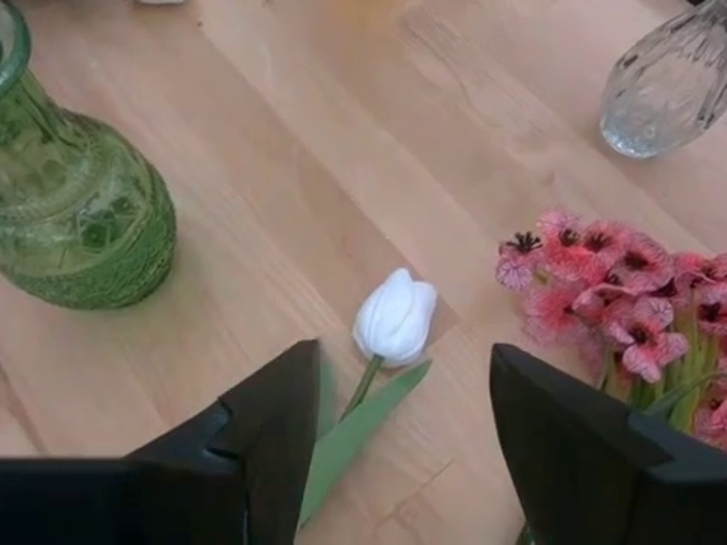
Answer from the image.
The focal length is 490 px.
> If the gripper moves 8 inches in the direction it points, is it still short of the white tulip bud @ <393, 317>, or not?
No
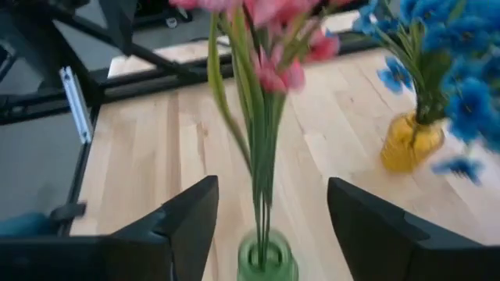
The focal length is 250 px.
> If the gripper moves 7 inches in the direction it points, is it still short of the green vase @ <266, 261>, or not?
No
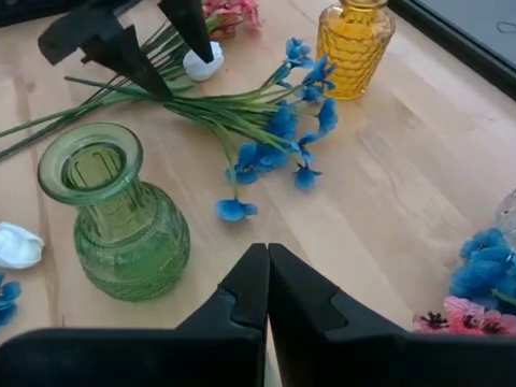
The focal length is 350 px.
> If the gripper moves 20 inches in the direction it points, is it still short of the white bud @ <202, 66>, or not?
No
